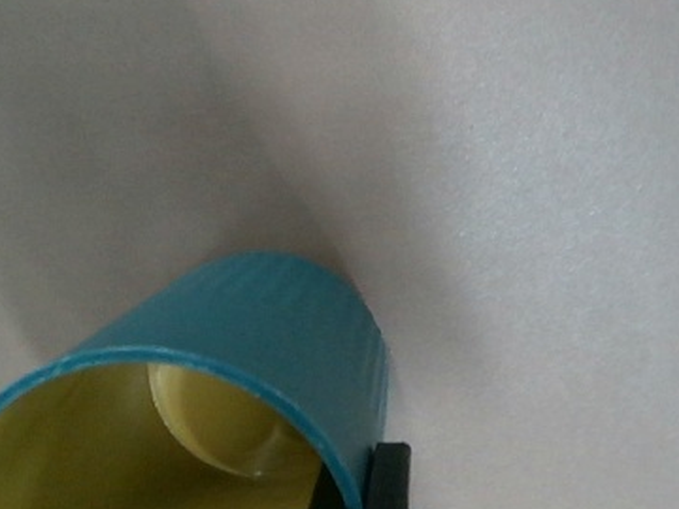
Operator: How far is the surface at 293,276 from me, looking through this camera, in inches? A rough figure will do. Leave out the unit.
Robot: 8
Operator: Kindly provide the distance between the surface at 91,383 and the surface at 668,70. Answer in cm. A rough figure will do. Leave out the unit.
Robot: 18
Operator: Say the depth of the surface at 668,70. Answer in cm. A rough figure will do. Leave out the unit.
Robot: 20
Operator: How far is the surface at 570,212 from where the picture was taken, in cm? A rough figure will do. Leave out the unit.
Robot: 21
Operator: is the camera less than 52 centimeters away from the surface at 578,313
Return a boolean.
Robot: true
